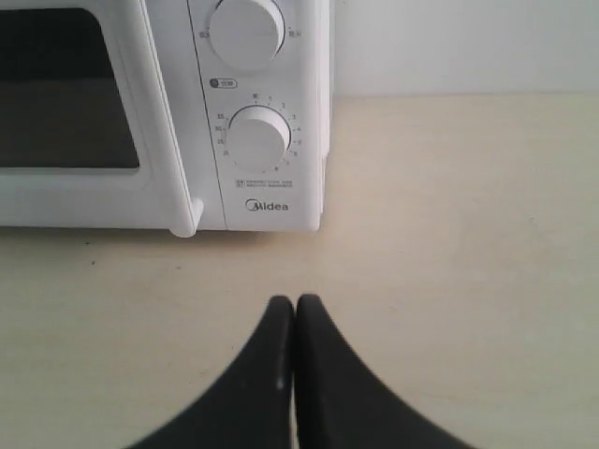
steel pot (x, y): Not in the image
pixel of the dial panel: (257,139)
